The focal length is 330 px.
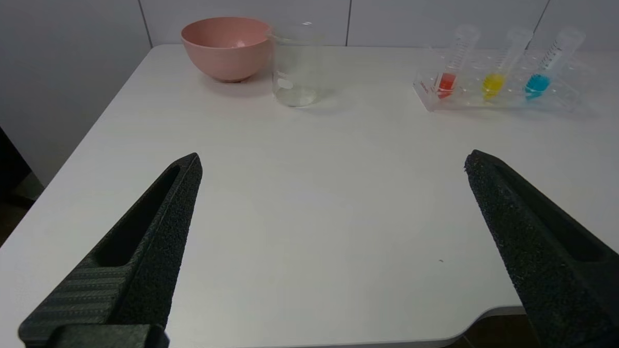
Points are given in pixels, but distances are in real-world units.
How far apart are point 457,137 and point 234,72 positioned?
0.350m

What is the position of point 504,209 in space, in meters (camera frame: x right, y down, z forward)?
(0.056, 0.010, 0.095)

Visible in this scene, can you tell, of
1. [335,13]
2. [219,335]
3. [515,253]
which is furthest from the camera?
[335,13]

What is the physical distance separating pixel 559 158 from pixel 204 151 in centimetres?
46.2

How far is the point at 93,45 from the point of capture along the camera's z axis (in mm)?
679

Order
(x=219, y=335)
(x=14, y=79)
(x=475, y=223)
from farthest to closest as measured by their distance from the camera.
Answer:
(x=14, y=79), (x=475, y=223), (x=219, y=335)

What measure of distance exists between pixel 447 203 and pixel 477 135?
0.151 metres

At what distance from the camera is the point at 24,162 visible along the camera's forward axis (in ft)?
3.243

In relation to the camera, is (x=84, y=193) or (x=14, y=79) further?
(x=14, y=79)

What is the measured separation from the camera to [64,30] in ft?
2.147

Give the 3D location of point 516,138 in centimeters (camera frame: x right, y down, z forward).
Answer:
(29.0, -5.0, 46.4)

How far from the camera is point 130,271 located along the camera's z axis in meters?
0.071

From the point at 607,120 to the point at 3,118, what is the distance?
4.031ft

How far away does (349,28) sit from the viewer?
67.8 centimetres

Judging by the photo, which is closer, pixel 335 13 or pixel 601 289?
pixel 601 289

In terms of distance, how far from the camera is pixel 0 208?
1.263 metres

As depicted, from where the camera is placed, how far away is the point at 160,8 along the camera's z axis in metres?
0.633

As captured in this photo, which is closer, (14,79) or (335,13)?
(335,13)

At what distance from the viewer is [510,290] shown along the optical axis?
29.6 centimetres

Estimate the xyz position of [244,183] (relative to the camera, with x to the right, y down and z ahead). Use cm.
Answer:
(-7.5, 1.1, 38.4)

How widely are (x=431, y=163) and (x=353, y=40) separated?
389 mm

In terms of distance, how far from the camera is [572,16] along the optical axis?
681 mm

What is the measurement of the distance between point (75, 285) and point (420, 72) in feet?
1.975
